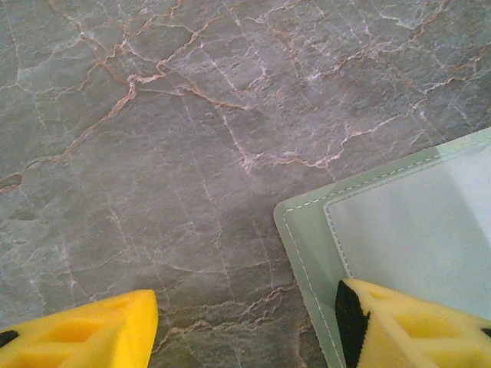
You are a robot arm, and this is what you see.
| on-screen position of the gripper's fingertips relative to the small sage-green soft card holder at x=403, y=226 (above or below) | below |
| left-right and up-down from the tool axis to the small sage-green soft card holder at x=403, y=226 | right 5 centimeters, up 2 centimeters |
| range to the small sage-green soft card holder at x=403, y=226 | 10 centimeters |
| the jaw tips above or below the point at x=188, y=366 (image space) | above |
